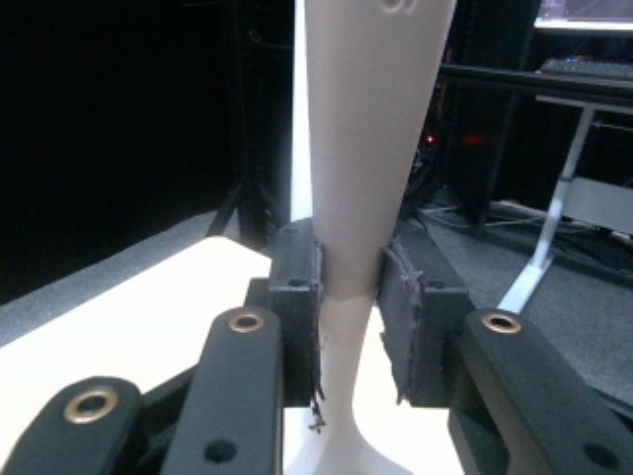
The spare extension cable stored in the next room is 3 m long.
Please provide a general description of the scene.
A dark gripper is closed around a pale, smooth object above a bright white surface. Behind it are a grey floor, dark furnishings and a desk with a keyboard and part of a lit screen.

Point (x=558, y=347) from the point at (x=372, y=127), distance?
143.0cm.

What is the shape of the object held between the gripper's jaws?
It is long and rounded, narrowing towards the bottom before flaring out at its lower end.

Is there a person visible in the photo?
No, there is not.

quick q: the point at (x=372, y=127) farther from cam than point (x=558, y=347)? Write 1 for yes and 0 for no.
0

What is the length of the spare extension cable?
3 m

